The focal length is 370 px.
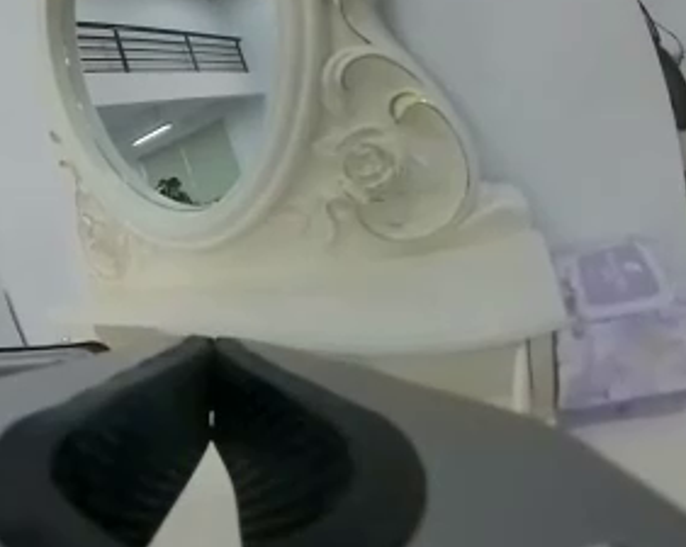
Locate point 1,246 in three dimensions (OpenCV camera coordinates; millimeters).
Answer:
(-1120, -12, 900)

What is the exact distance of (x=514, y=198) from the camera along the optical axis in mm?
329

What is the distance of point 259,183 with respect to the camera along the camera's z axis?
385 mm

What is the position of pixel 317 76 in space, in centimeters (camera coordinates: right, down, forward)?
(-1.6, -18.3, 31.7)

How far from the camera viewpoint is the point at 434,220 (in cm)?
35.1

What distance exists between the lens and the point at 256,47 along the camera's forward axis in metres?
0.36

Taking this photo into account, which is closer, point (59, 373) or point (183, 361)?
point (59, 373)

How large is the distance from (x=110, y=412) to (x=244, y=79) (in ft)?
1.36

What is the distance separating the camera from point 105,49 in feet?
1.45

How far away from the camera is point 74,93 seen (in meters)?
0.47

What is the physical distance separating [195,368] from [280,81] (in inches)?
12.14

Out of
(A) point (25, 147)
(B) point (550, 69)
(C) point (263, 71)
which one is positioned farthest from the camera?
(A) point (25, 147)

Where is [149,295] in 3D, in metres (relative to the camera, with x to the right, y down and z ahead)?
(-0.296, 0.048, 0.535)

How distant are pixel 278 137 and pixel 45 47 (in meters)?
0.52

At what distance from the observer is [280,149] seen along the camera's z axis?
1.177 feet

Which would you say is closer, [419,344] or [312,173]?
[419,344]

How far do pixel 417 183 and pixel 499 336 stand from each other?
0.533ft

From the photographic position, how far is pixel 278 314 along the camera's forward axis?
34.1 cm

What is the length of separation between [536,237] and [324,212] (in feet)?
0.66

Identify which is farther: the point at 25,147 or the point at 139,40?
the point at 25,147

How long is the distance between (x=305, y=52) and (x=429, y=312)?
0.25m

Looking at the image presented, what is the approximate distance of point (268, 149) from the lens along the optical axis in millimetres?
362

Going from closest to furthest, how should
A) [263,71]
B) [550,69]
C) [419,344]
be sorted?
1. [419,344]
2. [550,69]
3. [263,71]
